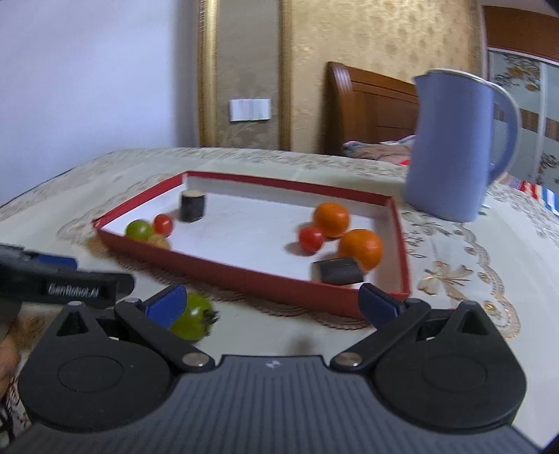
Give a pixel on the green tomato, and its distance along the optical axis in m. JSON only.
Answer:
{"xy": [193, 316], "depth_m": 0.156}

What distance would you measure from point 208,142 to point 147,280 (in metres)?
0.84

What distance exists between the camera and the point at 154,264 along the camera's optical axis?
0.23 m

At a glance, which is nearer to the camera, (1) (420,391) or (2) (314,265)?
(1) (420,391)

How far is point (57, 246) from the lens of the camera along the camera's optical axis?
0.846 feet

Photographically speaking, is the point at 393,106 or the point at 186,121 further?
the point at 393,106

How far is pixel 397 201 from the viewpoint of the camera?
388 millimetres

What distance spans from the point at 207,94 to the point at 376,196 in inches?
31.94

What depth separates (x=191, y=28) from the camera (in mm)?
810

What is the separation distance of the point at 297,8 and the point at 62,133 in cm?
115.0

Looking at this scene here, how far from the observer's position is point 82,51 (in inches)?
24.68

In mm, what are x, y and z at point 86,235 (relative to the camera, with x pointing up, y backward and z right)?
(-20, -286, -249)

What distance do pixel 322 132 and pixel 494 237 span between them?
1.08 metres

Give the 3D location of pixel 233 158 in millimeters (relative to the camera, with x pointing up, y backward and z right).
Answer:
(148, -602, -90)

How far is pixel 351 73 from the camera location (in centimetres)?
112.7

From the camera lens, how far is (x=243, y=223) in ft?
1.04

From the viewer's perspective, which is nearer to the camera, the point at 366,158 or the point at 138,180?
the point at 138,180

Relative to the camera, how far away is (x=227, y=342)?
166 mm
